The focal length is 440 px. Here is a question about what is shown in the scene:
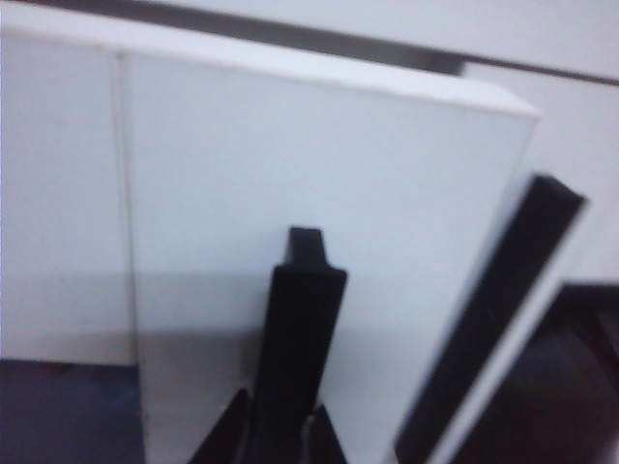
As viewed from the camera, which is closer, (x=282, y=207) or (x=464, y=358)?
(x=282, y=207)

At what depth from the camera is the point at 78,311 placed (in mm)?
93

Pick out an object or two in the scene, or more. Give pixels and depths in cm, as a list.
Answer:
- bar (302,320): 7.8 cm

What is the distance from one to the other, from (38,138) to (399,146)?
2.38 inches

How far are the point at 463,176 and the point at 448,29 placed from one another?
0.125 feet

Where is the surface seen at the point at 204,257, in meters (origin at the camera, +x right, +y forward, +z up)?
(-0.023, 0.088, -0.005)

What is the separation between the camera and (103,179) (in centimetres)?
7.7

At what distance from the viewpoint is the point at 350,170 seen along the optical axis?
0.08 m

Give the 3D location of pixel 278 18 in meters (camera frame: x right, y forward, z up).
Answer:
(-0.008, 0.091, 0.044)

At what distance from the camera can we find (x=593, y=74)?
0.11m

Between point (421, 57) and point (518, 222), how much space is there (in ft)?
0.21

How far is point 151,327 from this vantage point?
0.317ft

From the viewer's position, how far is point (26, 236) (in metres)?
0.08

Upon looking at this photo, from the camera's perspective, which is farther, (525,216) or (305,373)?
(525,216)

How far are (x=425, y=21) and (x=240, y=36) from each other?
0.04 m

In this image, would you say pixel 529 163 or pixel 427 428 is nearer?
pixel 529 163

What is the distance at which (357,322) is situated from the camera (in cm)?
10.2

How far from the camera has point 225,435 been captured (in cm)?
7.9
